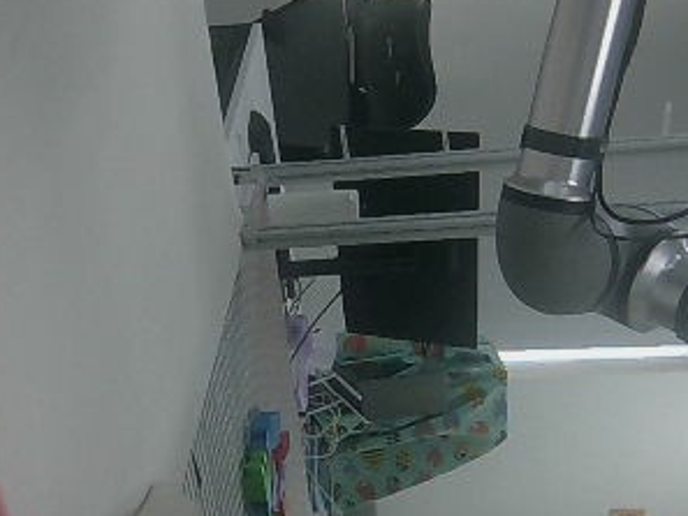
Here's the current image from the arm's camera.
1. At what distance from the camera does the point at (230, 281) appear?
154.2 cm.
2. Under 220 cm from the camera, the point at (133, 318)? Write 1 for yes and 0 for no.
1
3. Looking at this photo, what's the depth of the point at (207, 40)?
147.2 cm.
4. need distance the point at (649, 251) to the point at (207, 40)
66.8 cm.
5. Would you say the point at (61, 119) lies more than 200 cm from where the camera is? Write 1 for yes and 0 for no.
0
